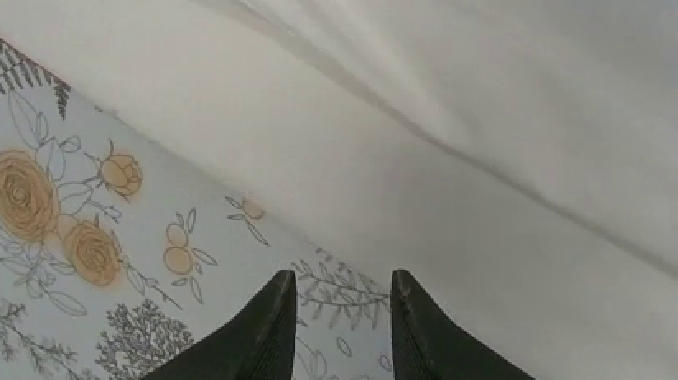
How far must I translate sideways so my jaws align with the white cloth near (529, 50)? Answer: The side offset from the fingertips to the white cloth works out to 5.0 cm right.
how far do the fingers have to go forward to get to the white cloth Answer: Counting only the direction the gripper points, the white cloth is ahead of the jaw tips by 6.3 cm.
